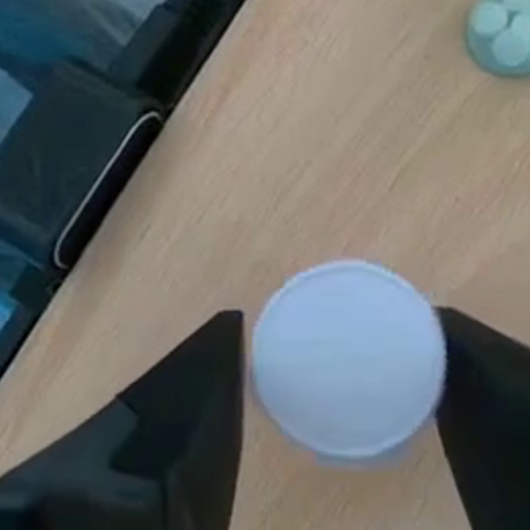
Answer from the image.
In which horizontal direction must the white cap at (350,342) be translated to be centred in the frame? Left
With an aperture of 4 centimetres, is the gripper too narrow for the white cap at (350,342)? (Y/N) N
